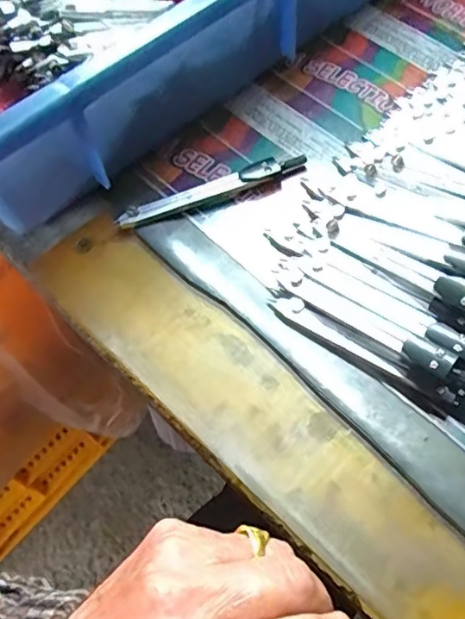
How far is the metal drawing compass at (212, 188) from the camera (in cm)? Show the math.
Edges: (119, 227), (306, 158)
True span ≈ 11.3 cm
Span in the image = sqrt((306 - 119)^2 + (227 - 158)^2) = 199 px
Focal length ≈ 550 px
Distance = focal length * true span / span in the image = 550 * 11.3 / 199 = 31.2 cm
